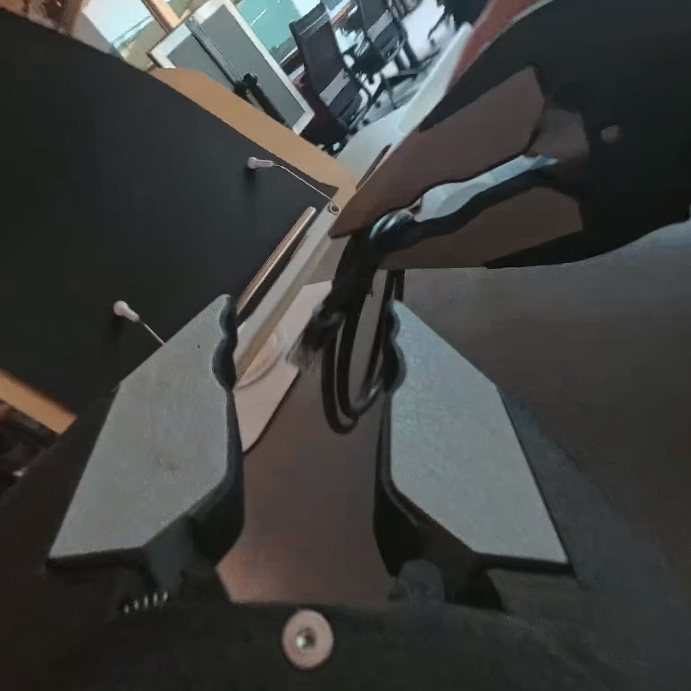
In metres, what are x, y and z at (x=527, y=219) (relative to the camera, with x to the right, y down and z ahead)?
(0.070, -0.051, 0.177)

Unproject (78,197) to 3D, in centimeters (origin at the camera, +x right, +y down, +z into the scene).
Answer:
(-21.6, -11.9, 32.2)

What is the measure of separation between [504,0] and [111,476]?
0.207 m

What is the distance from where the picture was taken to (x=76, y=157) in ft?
1.101

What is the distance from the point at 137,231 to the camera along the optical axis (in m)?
0.326

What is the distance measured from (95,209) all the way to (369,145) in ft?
1.874

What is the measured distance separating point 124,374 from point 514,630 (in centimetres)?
29.1

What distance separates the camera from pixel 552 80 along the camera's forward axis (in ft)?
0.485

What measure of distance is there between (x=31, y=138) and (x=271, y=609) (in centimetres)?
43.0

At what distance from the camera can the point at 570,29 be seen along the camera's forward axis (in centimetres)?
13.9

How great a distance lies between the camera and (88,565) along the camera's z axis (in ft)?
0.192

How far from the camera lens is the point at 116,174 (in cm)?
34.0

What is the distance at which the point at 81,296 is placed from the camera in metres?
0.294

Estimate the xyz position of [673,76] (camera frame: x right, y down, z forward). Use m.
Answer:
(0.099, -0.083, 0.140)

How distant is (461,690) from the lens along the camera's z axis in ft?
0.157

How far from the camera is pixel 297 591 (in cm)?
25.5
